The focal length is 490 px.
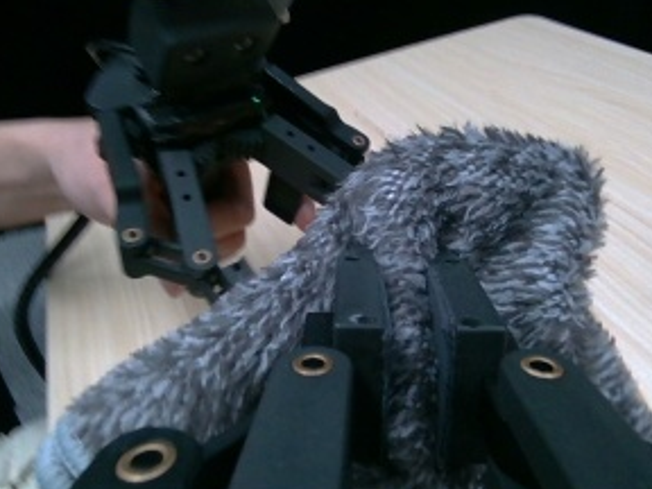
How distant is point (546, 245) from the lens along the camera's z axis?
0.098 m

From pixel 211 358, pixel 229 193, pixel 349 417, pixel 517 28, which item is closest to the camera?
pixel 349 417

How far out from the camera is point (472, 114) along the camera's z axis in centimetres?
45.2

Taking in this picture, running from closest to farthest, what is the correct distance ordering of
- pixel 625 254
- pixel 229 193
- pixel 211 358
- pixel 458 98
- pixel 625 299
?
pixel 211 358, pixel 229 193, pixel 625 299, pixel 625 254, pixel 458 98

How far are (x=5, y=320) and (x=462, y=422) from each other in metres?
1.453

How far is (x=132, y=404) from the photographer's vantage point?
8.1cm

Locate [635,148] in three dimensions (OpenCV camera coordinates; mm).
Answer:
(245, -76, 377)

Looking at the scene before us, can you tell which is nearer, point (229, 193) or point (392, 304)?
point (392, 304)

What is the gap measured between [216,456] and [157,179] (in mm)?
145

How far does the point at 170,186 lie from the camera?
17.2 centimetres

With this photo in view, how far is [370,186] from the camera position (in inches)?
4.30

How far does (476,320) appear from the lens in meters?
0.074

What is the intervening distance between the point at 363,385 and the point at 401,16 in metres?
0.922

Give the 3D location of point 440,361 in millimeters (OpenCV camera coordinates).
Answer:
(19, 19, 81)

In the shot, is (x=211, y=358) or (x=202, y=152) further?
(x=202, y=152)

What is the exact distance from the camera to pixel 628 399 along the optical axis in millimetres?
92

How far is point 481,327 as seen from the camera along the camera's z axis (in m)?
0.073

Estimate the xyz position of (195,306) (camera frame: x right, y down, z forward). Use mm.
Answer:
(-81, 39, 311)

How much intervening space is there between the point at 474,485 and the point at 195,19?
0.161 m

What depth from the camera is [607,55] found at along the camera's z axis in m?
0.515

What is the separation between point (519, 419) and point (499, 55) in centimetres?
56.5

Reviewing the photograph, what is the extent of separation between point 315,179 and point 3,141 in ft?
0.601
